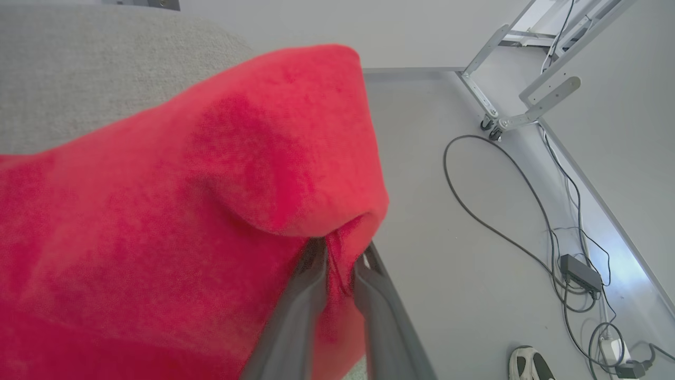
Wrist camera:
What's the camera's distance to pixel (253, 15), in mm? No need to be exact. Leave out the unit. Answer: 449
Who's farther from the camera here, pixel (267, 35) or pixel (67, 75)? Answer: pixel (267, 35)
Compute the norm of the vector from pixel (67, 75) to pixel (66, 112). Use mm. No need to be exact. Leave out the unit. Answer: 36
